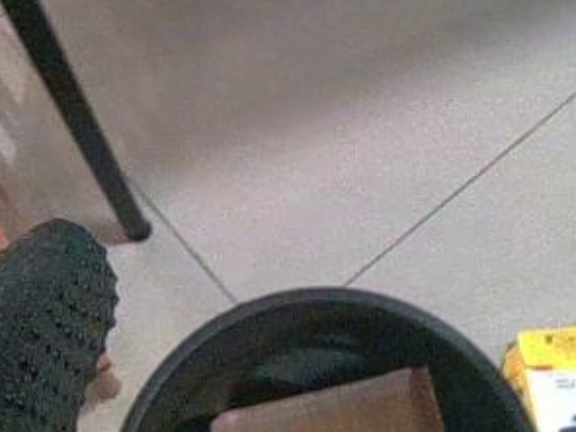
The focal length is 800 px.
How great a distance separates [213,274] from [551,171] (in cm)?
34.8

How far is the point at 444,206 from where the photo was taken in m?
0.774

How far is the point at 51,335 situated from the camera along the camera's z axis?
8.3 cm

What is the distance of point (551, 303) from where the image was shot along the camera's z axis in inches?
28.20

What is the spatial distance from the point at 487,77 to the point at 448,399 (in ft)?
1.444

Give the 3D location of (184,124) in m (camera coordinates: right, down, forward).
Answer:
(-0.111, -0.096, 0.835)

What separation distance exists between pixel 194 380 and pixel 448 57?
49.5cm

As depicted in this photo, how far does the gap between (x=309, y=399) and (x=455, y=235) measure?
27.6 cm

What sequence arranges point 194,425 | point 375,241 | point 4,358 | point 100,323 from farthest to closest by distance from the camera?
1. point 375,241
2. point 194,425
3. point 100,323
4. point 4,358

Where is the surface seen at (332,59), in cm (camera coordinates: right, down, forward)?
(4.7, -16.9, 85.5)

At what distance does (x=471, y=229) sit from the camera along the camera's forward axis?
0.760 metres

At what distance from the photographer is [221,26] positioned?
2.899 ft

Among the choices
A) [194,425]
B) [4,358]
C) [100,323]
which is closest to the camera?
[4,358]

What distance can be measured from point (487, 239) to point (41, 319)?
70.7 cm

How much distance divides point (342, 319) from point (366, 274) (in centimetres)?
23.8

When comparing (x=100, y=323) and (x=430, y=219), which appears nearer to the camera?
(x=100, y=323)

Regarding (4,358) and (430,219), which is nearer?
(4,358)

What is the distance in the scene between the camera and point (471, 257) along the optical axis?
29.40 inches

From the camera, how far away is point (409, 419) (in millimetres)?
500

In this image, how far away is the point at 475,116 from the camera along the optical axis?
816mm

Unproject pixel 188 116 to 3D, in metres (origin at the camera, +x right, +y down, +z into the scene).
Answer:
(-0.107, -0.105, 0.838)

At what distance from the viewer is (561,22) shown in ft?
2.811

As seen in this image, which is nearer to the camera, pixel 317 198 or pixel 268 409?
pixel 268 409
